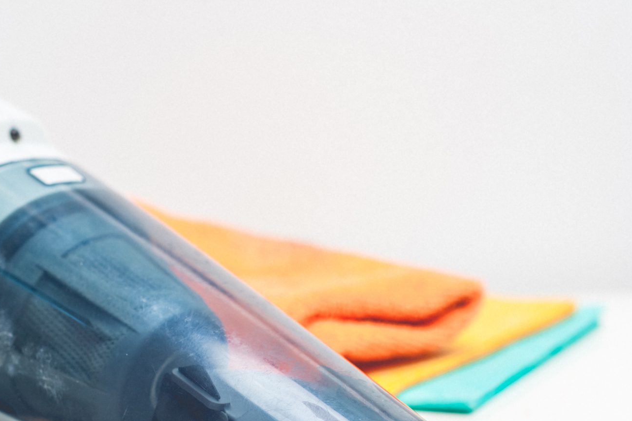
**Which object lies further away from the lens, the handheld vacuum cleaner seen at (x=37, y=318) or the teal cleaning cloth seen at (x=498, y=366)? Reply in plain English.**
Between the handheld vacuum cleaner seen at (x=37, y=318) and the teal cleaning cloth seen at (x=498, y=366), the one lying at greater depth is the teal cleaning cloth.

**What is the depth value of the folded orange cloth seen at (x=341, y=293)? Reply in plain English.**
The estimated depth of the folded orange cloth seen at (x=341, y=293) from the camera is 72.8 cm.

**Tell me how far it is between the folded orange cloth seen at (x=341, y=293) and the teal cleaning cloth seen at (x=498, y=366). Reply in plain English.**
distance from the folded orange cloth seen at (x=341, y=293) to the teal cleaning cloth seen at (x=498, y=366) is roughly 9.2 cm

